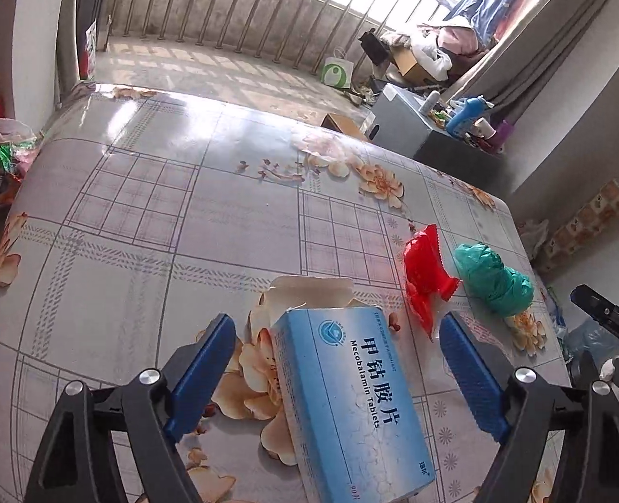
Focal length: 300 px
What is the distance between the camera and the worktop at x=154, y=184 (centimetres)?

Close to 23.0 cm.

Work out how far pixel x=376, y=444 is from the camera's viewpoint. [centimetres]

It's roughly 13.5 cm from the lens.

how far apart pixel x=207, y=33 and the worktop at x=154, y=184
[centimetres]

They're about 210.5 cm apart.

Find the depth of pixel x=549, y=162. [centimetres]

Looks like 103.0 cm.

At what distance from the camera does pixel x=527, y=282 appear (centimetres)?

Looks like 27.4 cm.

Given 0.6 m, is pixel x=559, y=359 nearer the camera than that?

yes

